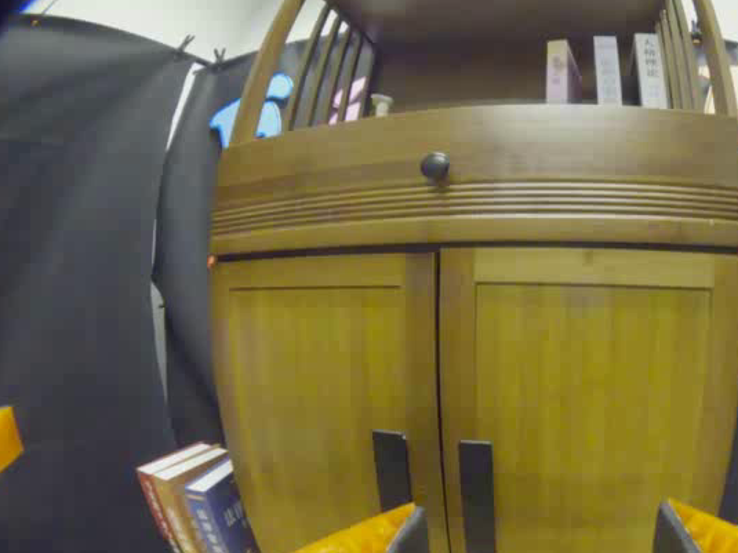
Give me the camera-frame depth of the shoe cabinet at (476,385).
The camera is 0.375 metres from the shoe cabinet at (476,385).
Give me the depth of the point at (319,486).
The camera is 0.450 metres from the point at (319,486).
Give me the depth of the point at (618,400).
The camera is 0.316 metres from the point at (618,400).
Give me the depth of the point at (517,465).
The camera is 0.354 metres from the point at (517,465).
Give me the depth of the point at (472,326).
The camera is 0.380 metres from the point at (472,326).
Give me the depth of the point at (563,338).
The camera is 0.342 metres from the point at (563,338).
